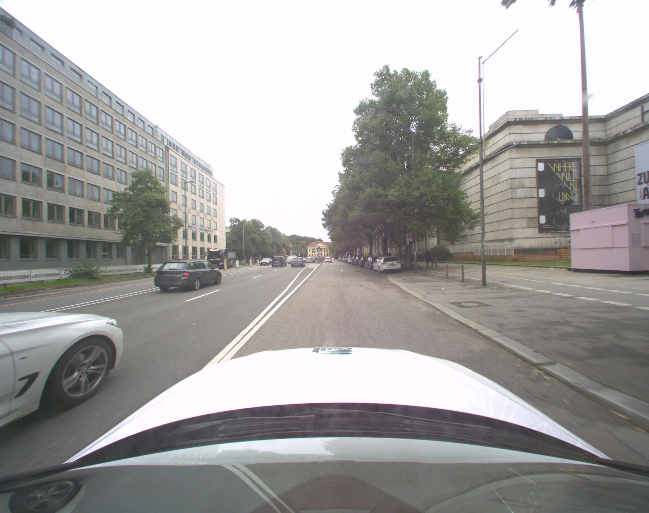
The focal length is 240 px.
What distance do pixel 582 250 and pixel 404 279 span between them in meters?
9.10

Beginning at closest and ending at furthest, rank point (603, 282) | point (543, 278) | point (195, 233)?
1. point (603, 282)
2. point (543, 278)
3. point (195, 233)

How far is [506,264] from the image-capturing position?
20.5 m

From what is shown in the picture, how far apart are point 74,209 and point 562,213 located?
169 feet

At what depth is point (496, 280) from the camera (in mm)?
11155

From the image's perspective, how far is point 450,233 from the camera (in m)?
20.3

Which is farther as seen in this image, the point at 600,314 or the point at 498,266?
the point at 498,266

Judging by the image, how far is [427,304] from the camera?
23.7ft

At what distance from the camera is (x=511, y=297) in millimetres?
7262

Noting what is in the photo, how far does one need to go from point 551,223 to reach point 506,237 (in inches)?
174

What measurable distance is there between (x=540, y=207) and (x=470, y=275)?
20.7 meters

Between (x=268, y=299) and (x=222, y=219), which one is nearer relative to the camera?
(x=268, y=299)

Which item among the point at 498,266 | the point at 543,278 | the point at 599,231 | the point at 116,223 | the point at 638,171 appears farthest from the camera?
the point at 116,223

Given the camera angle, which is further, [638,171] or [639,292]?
[638,171]

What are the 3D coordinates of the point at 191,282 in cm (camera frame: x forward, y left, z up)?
(1080, 612, -122)

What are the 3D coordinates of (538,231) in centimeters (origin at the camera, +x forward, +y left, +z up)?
(2650, -2287, 254)

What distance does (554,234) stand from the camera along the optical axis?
86.9 ft

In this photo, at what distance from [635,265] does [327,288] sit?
44.9 ft

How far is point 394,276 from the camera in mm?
16428

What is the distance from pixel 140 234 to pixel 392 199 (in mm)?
27170

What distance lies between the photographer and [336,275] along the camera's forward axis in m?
19.4

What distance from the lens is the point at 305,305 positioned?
297 inches

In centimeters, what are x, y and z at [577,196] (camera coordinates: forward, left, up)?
(2645, -2700, 630)
